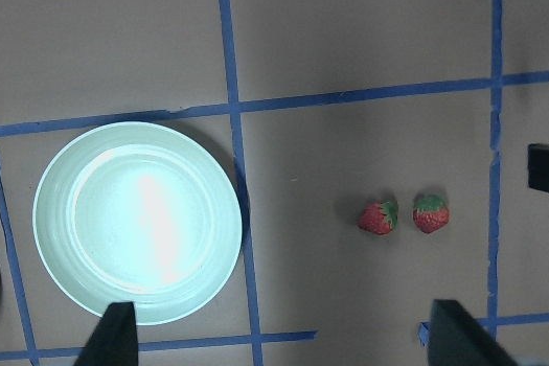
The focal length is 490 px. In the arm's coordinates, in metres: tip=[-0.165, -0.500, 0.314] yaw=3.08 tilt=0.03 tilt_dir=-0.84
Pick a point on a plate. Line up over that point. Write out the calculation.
Plate: pixel (137, 213)
Spot straight below the gripper: (272, 176)
Error right in the picture ≈ -0.130 m
Error up in the picture ≈ -0.033 m
Picture right, in the arm's axes = (cos(yaw), sin(yaw)) = (cos(3.08), sin(3.08)) = (-0.998, 0.062)
Picture up, in the arm's axes = (-sin(yaw), cos(yaw)) = (-0.062, -0.998)
Move = error right × picture right + error up × picture up = -0.130 × (-0.998, 0.062) + (-0.033) × (-0.062, -0.998) = (0.132, 0.025) m
New position = tip + move = (-0.165, -0.500) + (0.132, 0.025) = (-0.033, -0.475) m
Length of the move = √(0.132² + 0.025²) = 0.134 m
Already lined up (within 0.02 m)? 0.134 ≥ 0.02, so no
